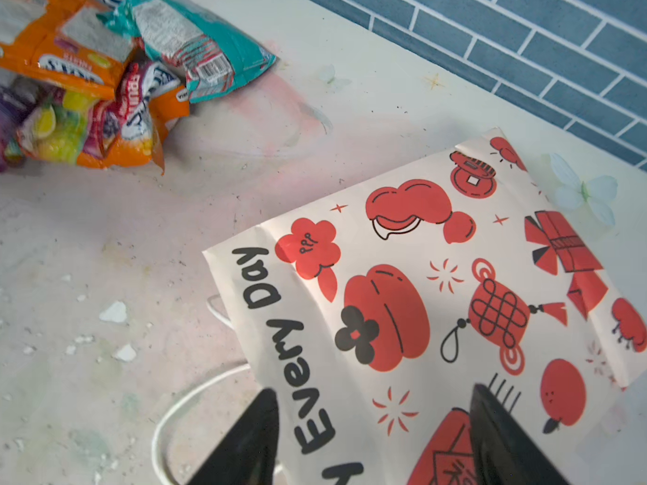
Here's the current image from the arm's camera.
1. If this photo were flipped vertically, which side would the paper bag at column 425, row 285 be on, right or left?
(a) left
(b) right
(b)
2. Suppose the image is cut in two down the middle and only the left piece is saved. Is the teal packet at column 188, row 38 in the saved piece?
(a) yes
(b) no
(a)
